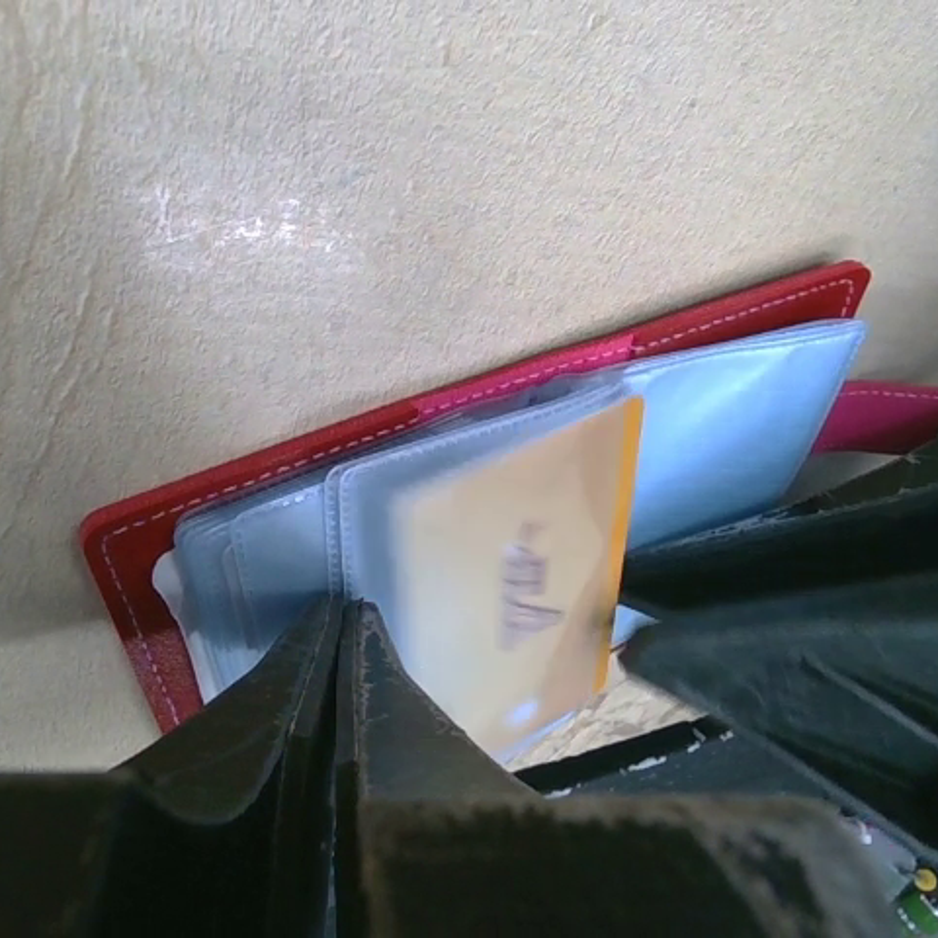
### Relative to my gripper, is the pale VIP card on the left or the right?
right

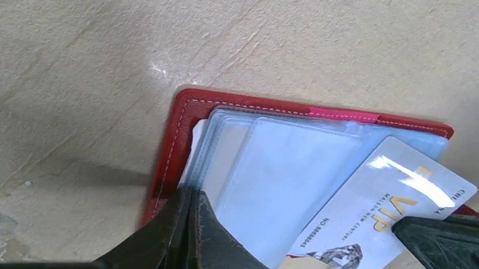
### Relative to my gripper, is the pale credit card on the left or the right?
right

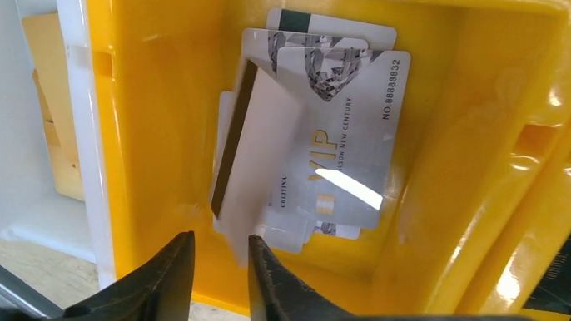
### Relative to my gripper, is the pale VIP card at pixel [347, 81] on the left or the right?
right

